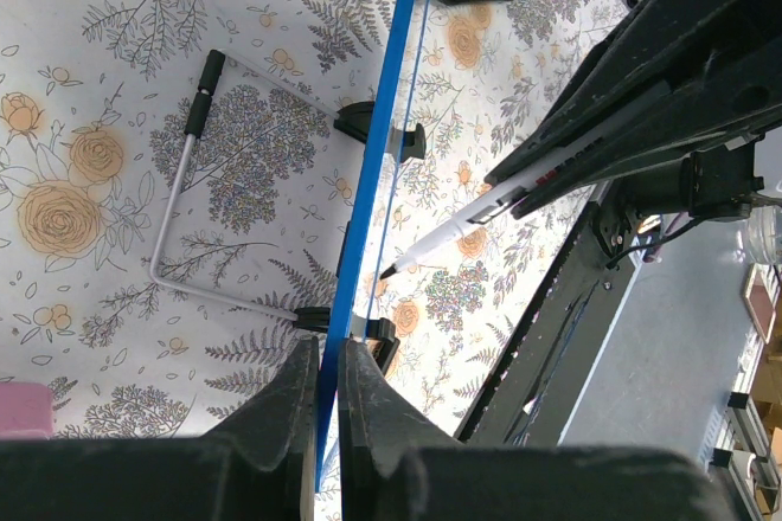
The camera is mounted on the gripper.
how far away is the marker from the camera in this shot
7.5 inches
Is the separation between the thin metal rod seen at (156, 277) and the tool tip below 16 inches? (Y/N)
Y
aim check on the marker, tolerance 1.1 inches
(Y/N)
N
